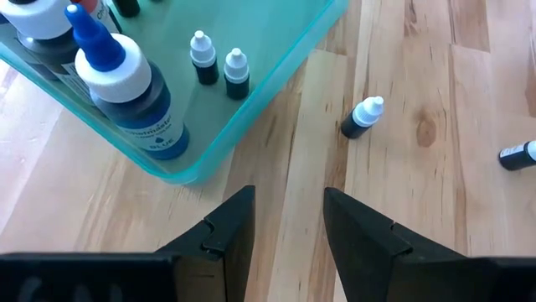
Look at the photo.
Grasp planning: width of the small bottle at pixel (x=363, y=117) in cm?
Probably around 1.7 centimeters.
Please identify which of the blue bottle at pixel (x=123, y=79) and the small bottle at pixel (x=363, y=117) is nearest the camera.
The blue bottle is nearer the lens.
